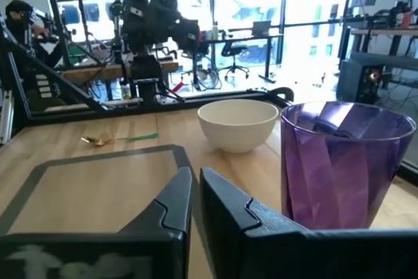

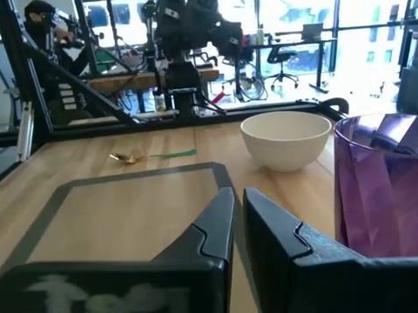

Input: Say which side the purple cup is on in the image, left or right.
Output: Right.
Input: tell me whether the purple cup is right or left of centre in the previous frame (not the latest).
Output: Right.
